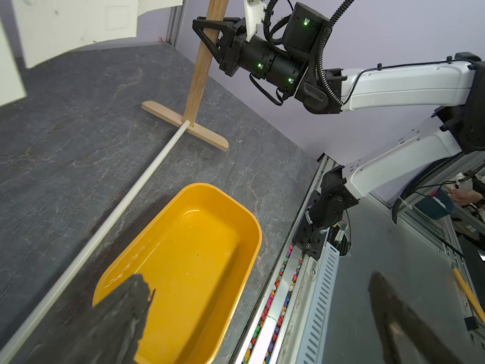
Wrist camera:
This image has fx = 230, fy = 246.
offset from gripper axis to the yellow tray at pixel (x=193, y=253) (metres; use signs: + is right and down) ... [-0.104, 0.230]
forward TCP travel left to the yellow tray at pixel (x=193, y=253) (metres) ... 0.222
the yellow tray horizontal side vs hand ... left
